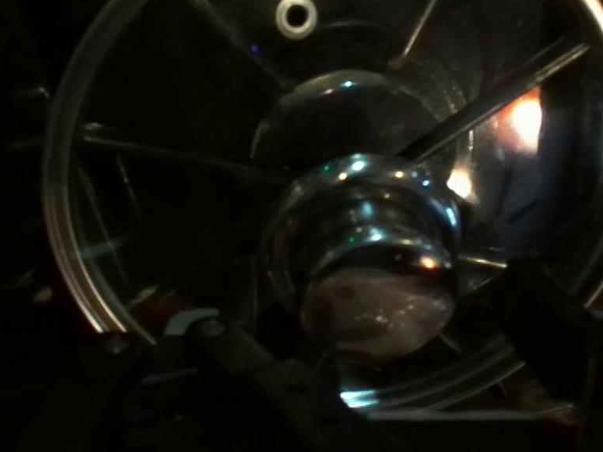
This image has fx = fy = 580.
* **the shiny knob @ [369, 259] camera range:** 15.3 cm.
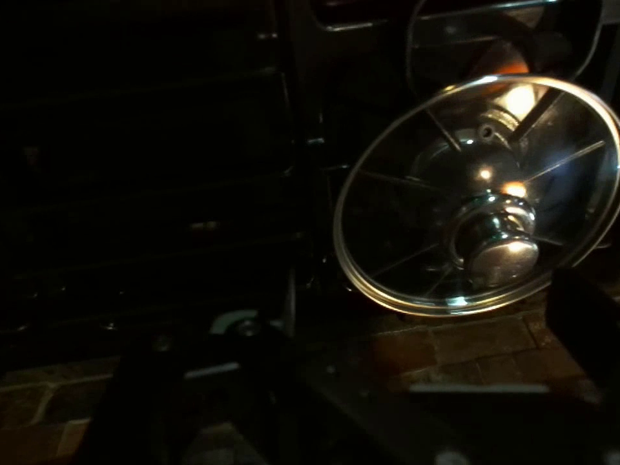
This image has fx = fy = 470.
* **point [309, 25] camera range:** 26.3 cm.
